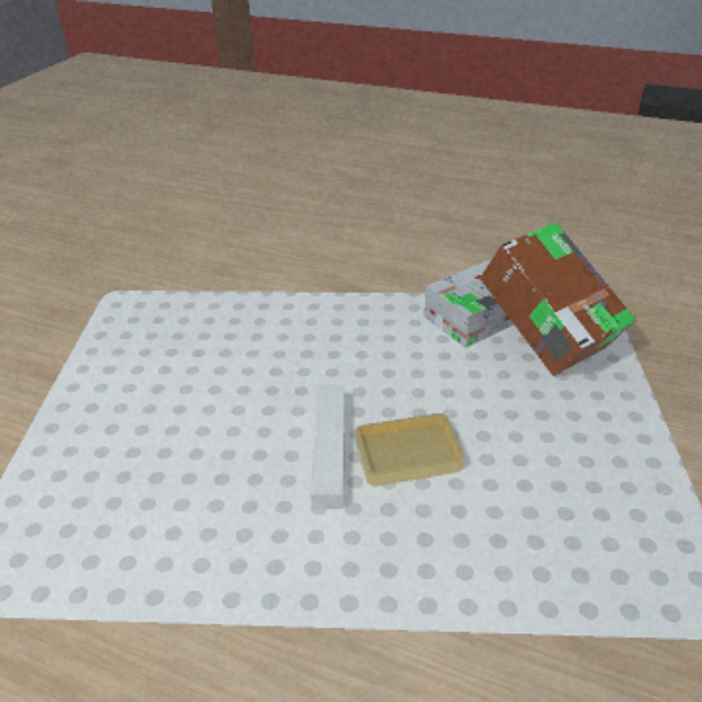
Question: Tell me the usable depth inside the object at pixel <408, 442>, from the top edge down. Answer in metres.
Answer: 0.008 m.

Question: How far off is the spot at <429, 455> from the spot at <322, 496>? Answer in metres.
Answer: 0.083 m.

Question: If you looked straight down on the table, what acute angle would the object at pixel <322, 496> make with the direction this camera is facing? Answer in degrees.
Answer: 1 degree.

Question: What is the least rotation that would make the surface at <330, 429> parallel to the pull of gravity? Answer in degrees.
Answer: 90 degrees.

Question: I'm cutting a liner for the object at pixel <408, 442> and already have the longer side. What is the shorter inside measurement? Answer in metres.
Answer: 0.041 m.

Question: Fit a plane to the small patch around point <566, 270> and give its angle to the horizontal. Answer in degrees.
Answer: 26 degrees.

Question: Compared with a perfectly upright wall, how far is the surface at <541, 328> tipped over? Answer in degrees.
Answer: 0 degrees.

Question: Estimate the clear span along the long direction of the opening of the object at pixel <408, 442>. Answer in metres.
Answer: 0.061 m.

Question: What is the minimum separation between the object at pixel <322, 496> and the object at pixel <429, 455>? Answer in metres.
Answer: 0.008 m.

